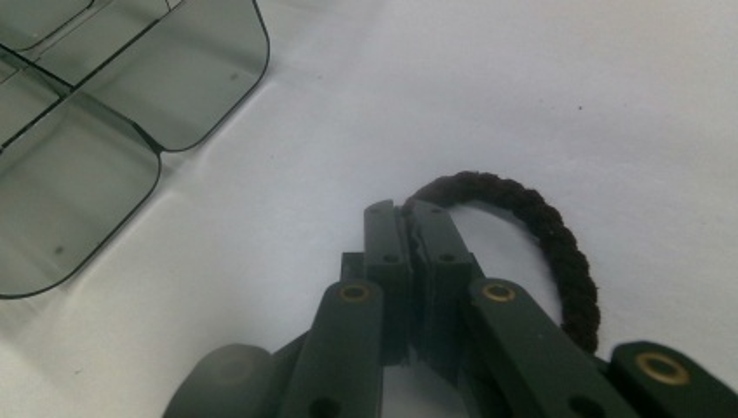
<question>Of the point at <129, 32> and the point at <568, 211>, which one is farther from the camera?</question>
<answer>the point at <129, 32></answer>
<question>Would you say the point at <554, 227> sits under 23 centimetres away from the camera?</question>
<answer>yes</answer>
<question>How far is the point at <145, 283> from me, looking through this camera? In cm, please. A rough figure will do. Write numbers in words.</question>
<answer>twelve centimetres</answer>
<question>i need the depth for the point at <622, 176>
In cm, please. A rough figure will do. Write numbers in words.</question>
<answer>twelve centimetres</answer>
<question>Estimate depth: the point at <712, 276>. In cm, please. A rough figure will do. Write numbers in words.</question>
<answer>ten centimetres</answer>
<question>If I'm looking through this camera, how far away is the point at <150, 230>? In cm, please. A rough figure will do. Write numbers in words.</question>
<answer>thirteen centimetres</answer>
